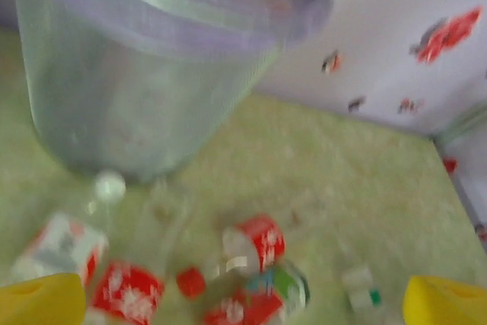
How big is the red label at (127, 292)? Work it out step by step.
Actual size ~ 5.6 cm
Edges: (102, 280), (156, 307)
Size in the image = sqrt((156 - 102)**2 + (307 - 280)**2) = 60 px
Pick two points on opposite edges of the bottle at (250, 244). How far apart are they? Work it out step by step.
Actual size ~ 6.2 cm
Edges: (240, 222), (263, 270)
Size in the image = sqrt((263 - 240)**2 + (270 - 222)**2) = 53 px
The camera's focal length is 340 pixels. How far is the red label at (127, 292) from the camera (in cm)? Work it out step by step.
Distance = focal length * actual size / size in the image = 340 * 5.6 / 60 = 31.7 cm
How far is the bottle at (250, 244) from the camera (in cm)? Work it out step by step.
Distance = focal length * actual size / size in the image = 340 * 6.2 / 53 = 39.8 cm
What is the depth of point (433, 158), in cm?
80.9
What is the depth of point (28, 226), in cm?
35.0
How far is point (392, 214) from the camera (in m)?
0.631
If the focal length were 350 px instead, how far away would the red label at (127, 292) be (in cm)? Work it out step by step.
Distance = focal length * actual size / size in the image = 350 * 5.6 / 60 = 32.7 cm
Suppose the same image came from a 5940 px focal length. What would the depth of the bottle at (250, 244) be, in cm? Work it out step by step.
Distance = focal length * actual size / size in the image = 5940 * 6.2 / 53 = 694.9 cm
